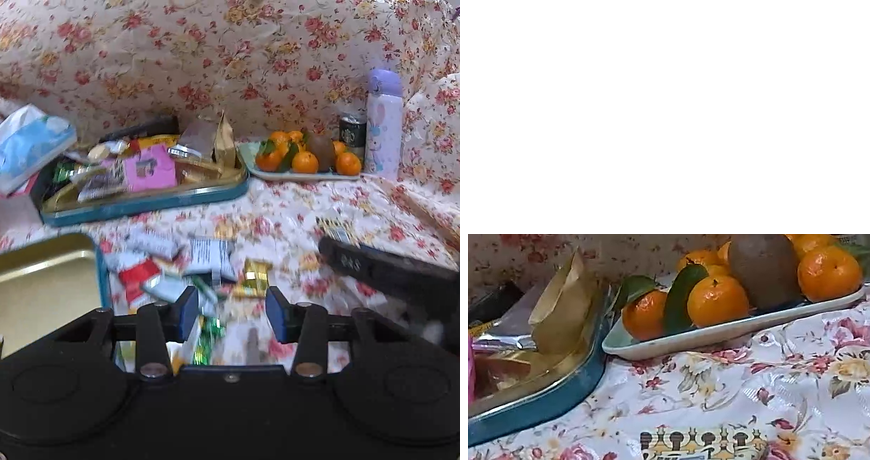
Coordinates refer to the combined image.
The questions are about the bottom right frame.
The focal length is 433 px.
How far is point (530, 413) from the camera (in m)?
0.271
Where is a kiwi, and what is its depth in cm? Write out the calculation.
Pixel: (766, 267)
Edges: (735, 277), (799, 261)
Apparent size = sqrt((799 - 735)^2 + (277 - 261)^2) = 66 px
Real size ≈ 4.7 cm
Distance from the camera = focal length * real size / apparent size = 433 * 4.7 / 66 = 30.8 cm
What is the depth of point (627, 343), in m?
0.310
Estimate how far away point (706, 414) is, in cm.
22.4
